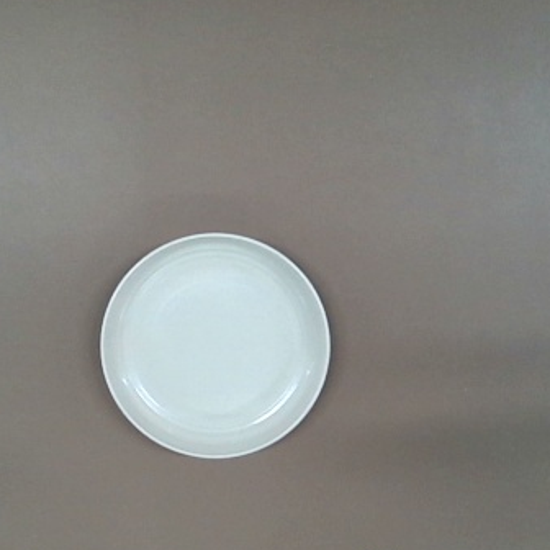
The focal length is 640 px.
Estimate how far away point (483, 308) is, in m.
0.565
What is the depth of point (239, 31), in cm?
52.9
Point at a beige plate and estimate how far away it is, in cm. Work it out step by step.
Pixel: (216, 344)
Opposite edges: (100, 346), (331, 346)
Apparent size = 331 − 100 = 231 px
Actual size ≈ 20.1 cm
Distance = focal length × actual size / apparent size = 640 × 20.1 / 231 = 55.7 cm
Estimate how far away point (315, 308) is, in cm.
54.8
